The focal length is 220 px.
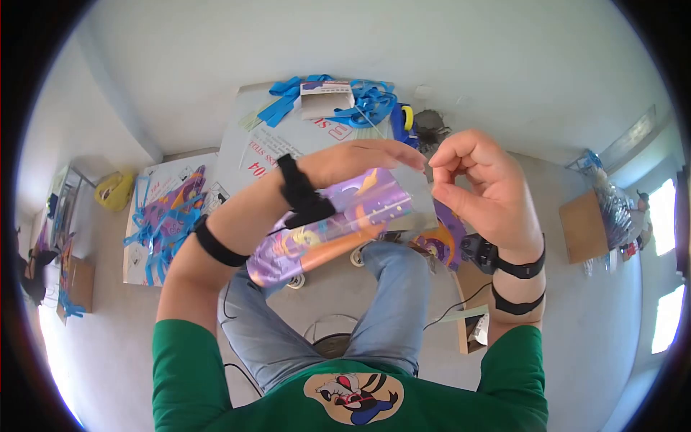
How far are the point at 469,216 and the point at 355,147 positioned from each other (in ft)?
0.48

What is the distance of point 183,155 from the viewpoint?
43.23 inches

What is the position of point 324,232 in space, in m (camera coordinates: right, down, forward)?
(-0.043, 0.017, 0.329)

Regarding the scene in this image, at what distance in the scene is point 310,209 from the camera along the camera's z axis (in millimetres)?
293

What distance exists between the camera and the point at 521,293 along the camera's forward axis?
0.22 metres

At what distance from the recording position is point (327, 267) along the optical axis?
1.04 meters

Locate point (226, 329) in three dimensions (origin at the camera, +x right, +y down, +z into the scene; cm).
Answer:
(-35.2, 30.0, 48.7)

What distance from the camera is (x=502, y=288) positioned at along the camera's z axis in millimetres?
251

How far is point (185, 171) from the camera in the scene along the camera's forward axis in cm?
101.5

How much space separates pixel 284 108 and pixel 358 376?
0.94 meters

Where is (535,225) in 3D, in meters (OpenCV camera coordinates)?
(0.166, 0.004, 0.151)

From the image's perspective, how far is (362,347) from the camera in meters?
0.51

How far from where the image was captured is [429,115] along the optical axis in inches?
47.00

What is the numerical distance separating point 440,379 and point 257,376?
0.98 metres

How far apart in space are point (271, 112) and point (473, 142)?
0.87m

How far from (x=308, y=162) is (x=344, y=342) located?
21.48 inches

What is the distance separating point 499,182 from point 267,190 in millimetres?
230

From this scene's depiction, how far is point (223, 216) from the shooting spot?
0.22 m
